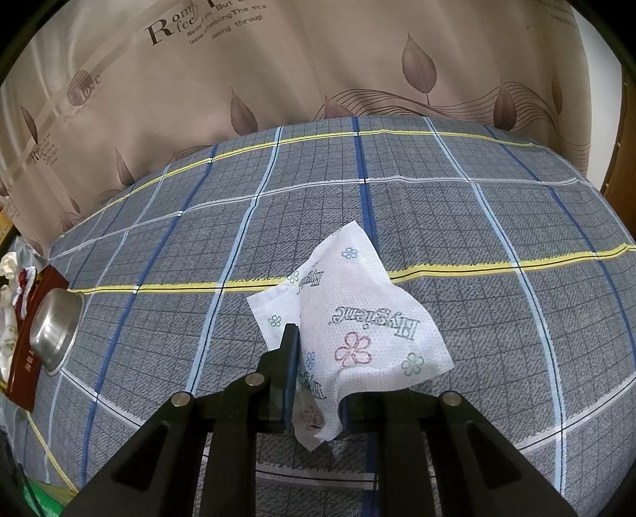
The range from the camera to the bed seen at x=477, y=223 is 153mm.
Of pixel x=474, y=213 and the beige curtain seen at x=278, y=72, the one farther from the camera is the beige curtain seen at x=278, y=72.
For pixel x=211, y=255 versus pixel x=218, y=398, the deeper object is pixel x=211, y=255.
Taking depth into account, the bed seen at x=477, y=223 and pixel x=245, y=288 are 174mm apart.
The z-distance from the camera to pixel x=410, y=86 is 254mm.
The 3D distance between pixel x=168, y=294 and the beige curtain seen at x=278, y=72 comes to 300mm.
